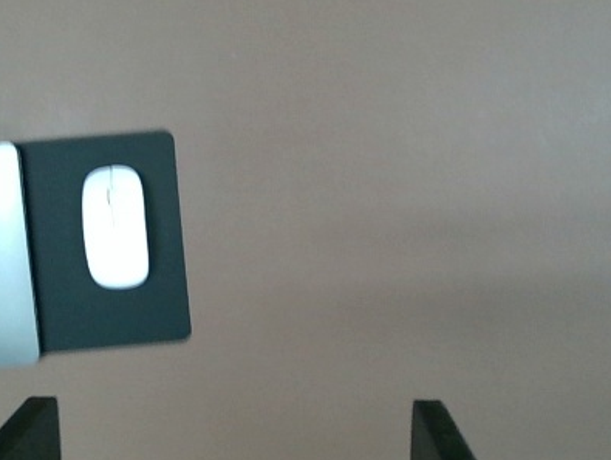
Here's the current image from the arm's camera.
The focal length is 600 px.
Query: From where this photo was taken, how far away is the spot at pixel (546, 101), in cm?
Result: Maybe 61 centimeters.
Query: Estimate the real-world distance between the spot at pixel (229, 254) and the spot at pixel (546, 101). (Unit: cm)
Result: Somewhere around 35 centimeters.
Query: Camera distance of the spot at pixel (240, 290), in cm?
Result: Somewhere near 59 centimeters.
